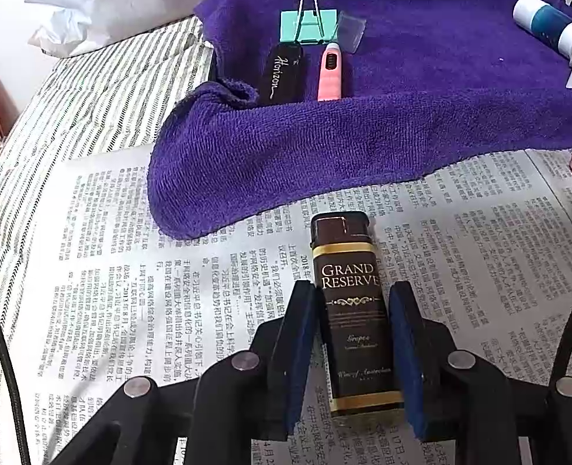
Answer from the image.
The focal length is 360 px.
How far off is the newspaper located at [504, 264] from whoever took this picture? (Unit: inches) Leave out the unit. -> 5.0
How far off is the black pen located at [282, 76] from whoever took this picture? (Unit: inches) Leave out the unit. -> 7.5
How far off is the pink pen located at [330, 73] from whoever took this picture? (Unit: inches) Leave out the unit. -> 7.1
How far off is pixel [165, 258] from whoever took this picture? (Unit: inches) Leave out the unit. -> 5.8
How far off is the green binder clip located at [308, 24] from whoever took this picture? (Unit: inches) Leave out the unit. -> 9.0
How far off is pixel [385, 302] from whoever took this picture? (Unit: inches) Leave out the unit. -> 4.9
